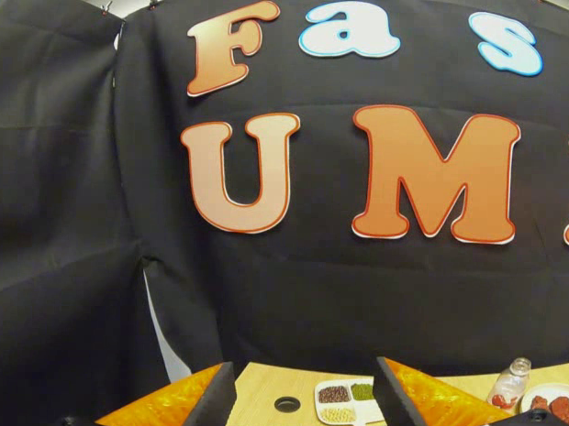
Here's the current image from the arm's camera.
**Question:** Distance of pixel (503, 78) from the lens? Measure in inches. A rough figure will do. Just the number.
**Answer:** 17

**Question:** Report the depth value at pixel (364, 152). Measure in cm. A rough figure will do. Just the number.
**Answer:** 56

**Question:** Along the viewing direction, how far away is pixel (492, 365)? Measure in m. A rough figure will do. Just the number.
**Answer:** 0.52

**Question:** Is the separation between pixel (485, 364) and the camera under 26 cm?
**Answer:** Nope.

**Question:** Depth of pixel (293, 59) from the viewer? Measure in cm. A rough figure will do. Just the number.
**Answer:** 60

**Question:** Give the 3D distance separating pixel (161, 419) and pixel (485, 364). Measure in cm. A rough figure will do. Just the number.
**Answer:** 79

